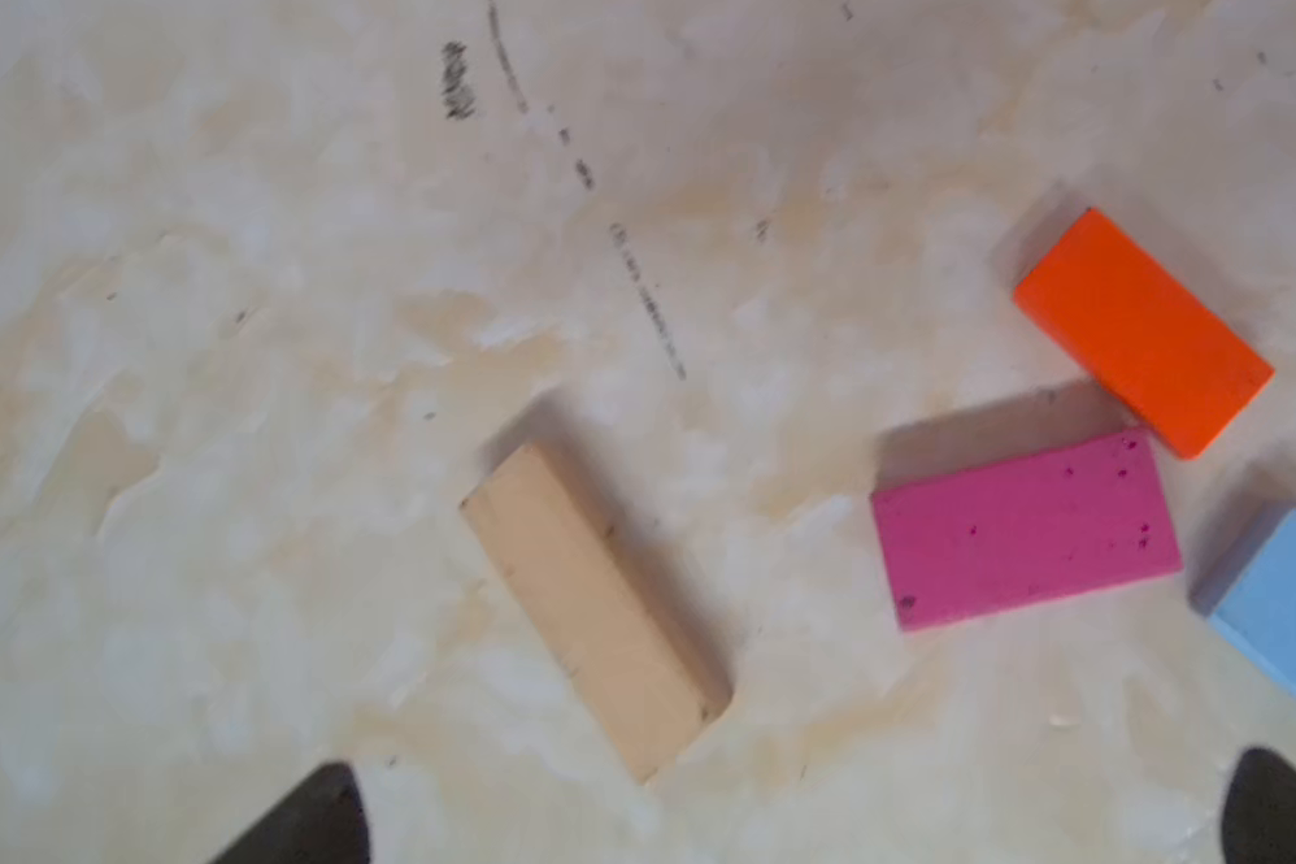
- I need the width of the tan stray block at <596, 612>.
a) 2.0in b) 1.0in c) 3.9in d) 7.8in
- b) 1.0in
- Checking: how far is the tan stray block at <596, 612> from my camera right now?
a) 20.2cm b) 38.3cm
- a) 20.2cm
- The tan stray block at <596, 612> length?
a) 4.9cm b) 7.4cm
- b) 7.4cm
